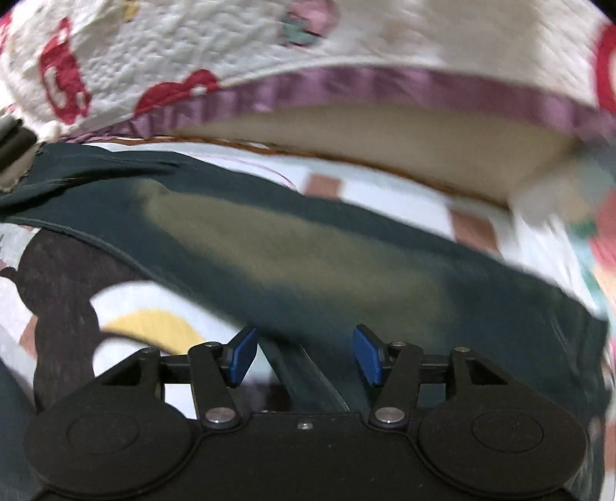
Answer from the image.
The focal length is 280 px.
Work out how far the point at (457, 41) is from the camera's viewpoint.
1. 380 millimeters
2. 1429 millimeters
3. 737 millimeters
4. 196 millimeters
4. 196 millimeters
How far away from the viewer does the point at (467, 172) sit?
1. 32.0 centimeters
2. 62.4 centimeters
1. 32.0 centimeters
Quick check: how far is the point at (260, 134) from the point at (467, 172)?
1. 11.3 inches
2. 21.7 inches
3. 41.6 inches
1. 11.3 inches
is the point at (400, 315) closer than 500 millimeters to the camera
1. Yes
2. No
1. Yes
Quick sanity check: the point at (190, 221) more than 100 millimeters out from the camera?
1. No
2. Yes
2. Yes
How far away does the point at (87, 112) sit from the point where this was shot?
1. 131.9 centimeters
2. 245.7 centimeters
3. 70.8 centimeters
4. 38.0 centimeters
4. 38.0 centimeters
